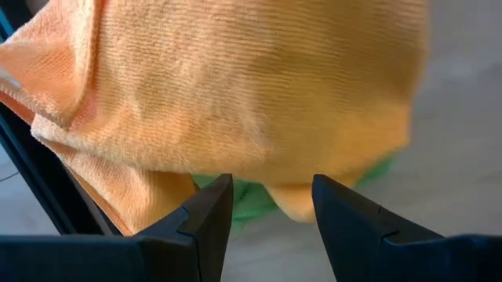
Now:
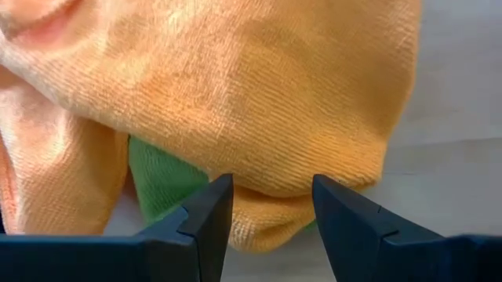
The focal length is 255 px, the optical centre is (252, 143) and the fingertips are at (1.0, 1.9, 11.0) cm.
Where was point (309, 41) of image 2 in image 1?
[317, 51]
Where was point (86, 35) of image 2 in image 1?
[119, 103]
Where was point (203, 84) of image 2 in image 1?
[233, 121]
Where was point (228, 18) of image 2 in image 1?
[235, 62]
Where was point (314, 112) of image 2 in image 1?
[335, 107]
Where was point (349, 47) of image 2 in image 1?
[355, 42]
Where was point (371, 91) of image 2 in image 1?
[385, 69]
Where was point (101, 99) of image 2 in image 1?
[159, 157]
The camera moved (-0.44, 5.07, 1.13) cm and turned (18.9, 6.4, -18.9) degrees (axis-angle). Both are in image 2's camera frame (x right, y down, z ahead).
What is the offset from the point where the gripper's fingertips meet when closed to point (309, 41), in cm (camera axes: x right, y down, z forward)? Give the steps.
Same point in image 1: (317, 51)
Lens distortion: small
Without the rotation = (317, 51) rotated by (-18.9, -6.4, 18.9) degrees = (296, 158)
Disparity in y = 158 - 41 = 117 px
Pixels from centre = 158 - 143 = 15 px
Depth = (focal length · move down - pixels from centre · move ahead) / disparity = (255 · 5.07 - 15 · 1.13) / 117 = (1292.85 - 16.95) / 117 = 1275.9 / 117 = 10.9 cm
Right of the camera = (x - centre x) · depth / focal length = (309 - 252) · 10.9 / 255 = 2.4 cm
Down from the camera = (y - centre y) · depth / focal length = (41 - 143) · 10.9 / 255 = -4.4 cm
From the fingertips = (right, down, depth) - fingertips = (2.4, -4.4, 10.9) - (1.0, 1.9, 11.0) = (1.4, -6.3, -0.1) cm
Between the fingers? no
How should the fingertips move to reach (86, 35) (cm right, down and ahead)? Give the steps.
Same point in image 1: (119, 103)
Lens distortion: small
Without the rotation = (119, 103) rotated by (-18.9, -6.4, 18.9) degrees = (92, 139)
Disparity in y = 139 - 35 = 104 px
Pixels from centre = 139 - 143 = -4 px
Depth = (focal length · move down - pixels from centre · move ahead) / disparity = (255 · 5.07 - (-4) · 1.13) / 104 = (1292.85 - (-4.52)) / 104 = 1297.37 / 104 = 12.5 cm
Right of the camera = (x - centre x) · depth / focal length = (86 - 252) · 12.5 / 255 = -8.1 cm
Down from the camera = (y - centre y) · depth / focal length = (35 - 143) · 12.5 / 255 = -5.3 cm
From the fingertips = (right, down, depth) - fingertips = (-8.1, -5.3, 12.5) - (1.0, 1.9, 11.0) = (-9.1, -7.2, 1.5) cm
Between the fingers? no
